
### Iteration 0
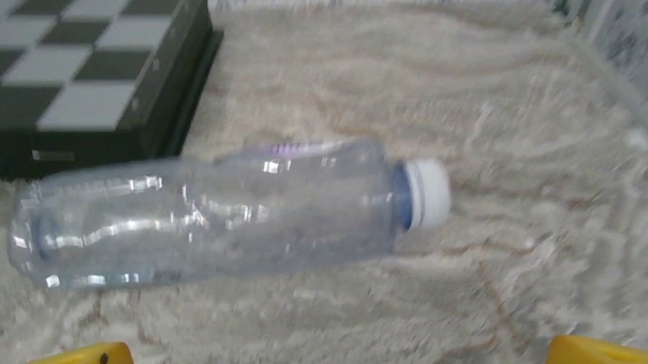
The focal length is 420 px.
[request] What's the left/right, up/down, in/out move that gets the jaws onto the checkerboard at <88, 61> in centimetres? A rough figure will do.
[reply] The fingertips need to go 15 centimetres left, 4 centimetres up and 20 centimetres forward.
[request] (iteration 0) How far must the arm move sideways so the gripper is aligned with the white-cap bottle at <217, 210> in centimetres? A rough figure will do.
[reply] 5 centimetres left, approximately.

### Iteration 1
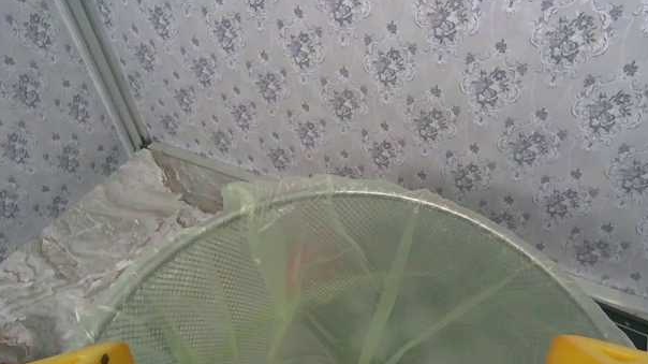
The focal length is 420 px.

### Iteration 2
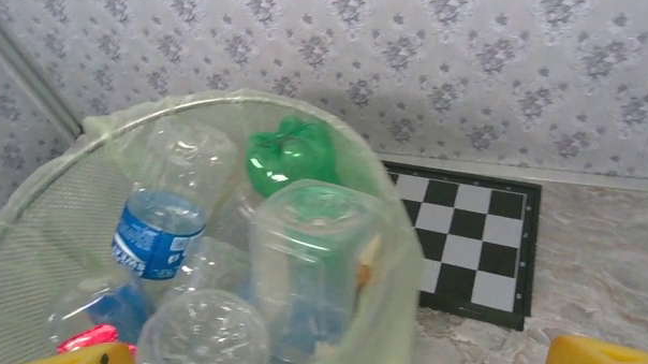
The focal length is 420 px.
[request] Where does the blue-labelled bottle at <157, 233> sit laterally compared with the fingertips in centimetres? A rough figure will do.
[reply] 13 centimetres left, more or less.
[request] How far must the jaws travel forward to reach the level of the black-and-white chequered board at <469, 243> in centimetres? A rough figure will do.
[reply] Approximately 35 centimetres.
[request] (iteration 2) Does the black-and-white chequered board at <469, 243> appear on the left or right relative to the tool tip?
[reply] From what I can see, right.
